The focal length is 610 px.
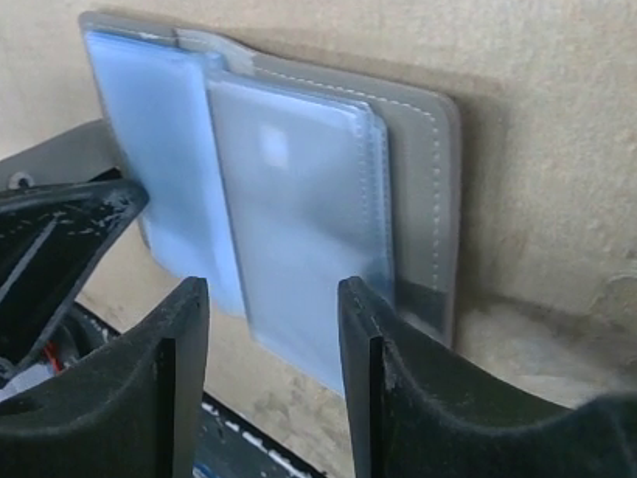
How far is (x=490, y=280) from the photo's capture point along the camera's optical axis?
0.464ft

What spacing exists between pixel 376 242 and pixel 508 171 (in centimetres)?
3.5

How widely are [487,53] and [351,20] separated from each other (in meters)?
0.033

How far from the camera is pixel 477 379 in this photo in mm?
86

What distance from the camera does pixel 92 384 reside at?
0.266 ft

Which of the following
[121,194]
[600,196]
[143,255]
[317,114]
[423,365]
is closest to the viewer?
[423,365]

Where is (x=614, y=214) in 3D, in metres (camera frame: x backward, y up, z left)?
(-0.114, 0.004, -0.054)

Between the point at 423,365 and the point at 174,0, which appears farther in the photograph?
the point at 174,0

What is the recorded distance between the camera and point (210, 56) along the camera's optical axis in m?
0.168

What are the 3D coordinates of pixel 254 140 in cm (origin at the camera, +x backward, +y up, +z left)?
(-15.9, 2.6, 1.7)

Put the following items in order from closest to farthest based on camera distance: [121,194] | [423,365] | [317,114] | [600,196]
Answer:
[423,365] < [600,196] < [317,114] < [121,194]

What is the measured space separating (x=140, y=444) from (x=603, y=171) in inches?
3.53

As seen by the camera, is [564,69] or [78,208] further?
[78,208]

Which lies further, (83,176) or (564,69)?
(83,176)

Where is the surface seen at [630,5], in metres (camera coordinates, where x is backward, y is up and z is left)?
(-0.096, 0.036, -0.048)

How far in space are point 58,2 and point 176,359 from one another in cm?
19.2

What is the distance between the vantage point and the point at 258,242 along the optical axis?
0.182 meters

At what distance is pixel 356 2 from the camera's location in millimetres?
131

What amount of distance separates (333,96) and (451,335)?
64 millimetres

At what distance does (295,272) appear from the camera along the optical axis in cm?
17.5

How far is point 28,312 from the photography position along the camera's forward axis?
0.211 metres

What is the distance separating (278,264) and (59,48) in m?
0.147

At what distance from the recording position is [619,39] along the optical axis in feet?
0.326
